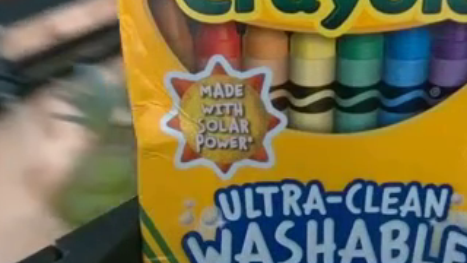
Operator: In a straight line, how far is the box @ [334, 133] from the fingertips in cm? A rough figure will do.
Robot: 4 cm.
